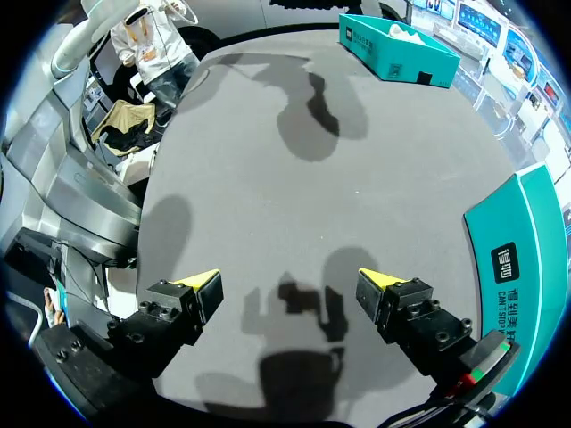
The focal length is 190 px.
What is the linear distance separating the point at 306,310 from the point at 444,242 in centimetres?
23.3

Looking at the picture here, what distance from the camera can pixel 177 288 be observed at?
0.07 meters

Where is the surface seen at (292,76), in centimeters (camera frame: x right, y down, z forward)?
(0.7, -35.4, 43.4)

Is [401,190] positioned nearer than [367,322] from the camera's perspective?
No

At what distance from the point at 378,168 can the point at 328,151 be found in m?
0.09

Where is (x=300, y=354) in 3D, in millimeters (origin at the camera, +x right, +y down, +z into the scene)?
(14, 195, 190)

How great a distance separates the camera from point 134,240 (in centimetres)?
55.4

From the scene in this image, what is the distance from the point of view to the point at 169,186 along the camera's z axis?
0.33 meters

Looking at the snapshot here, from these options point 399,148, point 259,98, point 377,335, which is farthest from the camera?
point 259,98

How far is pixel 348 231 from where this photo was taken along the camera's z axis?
0.25 metres

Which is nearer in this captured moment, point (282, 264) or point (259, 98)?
point (282, 264)

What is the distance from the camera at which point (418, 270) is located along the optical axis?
0.690ft

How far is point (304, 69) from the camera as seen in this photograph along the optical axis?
447 mm

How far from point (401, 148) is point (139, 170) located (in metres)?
1.01

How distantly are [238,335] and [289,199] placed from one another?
215 millimetres

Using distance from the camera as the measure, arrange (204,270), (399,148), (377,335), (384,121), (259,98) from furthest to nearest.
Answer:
(259,98) → (384,121) → (399,148) → (204,270) → (377,335)

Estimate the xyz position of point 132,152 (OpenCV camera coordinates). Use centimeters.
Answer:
(-126.7, -42.9, 109.2)

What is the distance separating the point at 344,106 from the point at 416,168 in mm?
198

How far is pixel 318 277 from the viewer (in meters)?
0.23

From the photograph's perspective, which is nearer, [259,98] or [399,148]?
[399,148]

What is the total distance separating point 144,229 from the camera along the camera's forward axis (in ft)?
0.98

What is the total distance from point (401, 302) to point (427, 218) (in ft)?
0.80

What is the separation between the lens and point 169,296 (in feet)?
0.20
